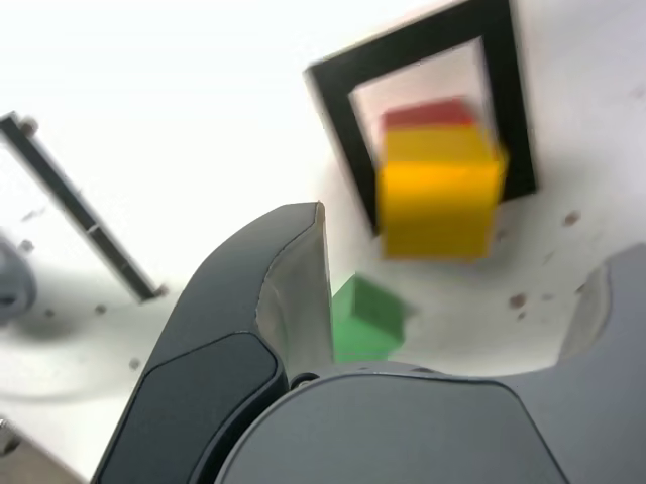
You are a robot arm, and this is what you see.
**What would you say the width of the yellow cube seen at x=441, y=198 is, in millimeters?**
Approx. 42 mm.

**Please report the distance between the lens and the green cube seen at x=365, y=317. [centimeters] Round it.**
Approx. 24 cm.

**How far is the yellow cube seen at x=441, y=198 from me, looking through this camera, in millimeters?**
Approx. 139 mm.

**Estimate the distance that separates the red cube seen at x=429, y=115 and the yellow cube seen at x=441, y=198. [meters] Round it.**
Approx. 0.06 m.

